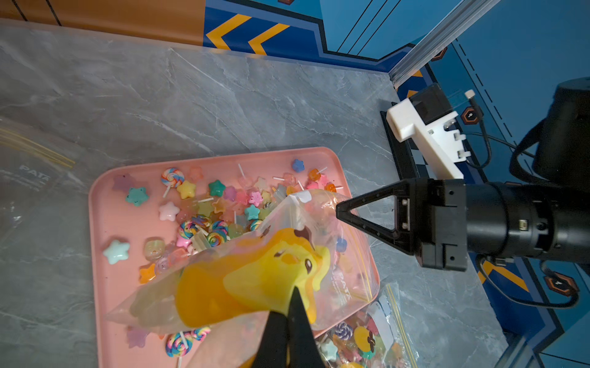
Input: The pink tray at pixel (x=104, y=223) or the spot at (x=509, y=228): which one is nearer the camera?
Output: spot at (x=509, y=228)
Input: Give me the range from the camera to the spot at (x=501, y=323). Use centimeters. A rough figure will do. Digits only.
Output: 53
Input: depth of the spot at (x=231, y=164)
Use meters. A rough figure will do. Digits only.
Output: 0.33
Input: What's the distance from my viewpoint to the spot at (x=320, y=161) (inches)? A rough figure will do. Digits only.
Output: 16
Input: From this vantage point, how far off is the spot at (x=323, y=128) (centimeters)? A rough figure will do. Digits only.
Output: 44
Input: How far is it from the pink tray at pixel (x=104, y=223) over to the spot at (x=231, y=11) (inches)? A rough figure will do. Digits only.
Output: 14
